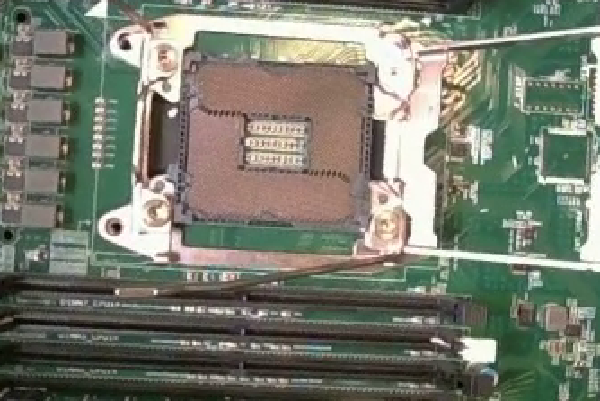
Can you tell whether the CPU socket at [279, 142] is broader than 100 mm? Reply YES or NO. NO
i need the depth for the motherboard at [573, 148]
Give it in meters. 0.224 m
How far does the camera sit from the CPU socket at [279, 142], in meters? 0.218 m
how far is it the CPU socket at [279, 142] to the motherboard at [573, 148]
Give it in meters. 0.094 m
